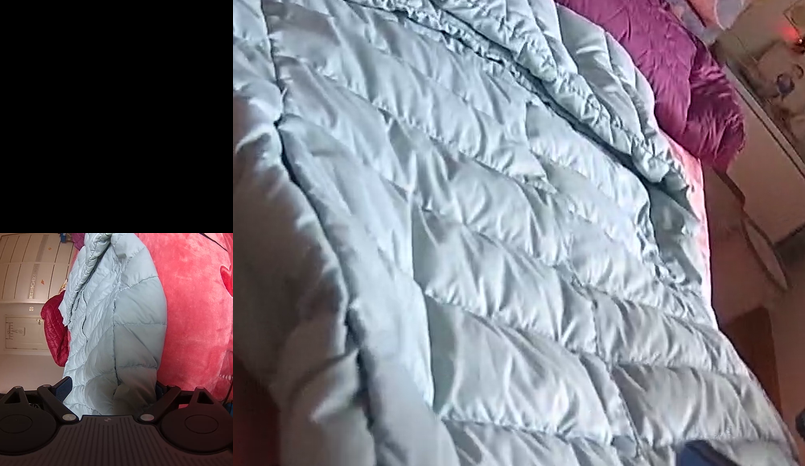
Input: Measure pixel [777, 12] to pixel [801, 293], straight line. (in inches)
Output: 37.0 in
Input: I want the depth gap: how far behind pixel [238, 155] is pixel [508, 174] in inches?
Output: 5.4 in
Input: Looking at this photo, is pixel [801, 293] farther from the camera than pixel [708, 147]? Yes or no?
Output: Yes
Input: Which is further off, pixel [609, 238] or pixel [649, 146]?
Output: Pixel [649, 146]
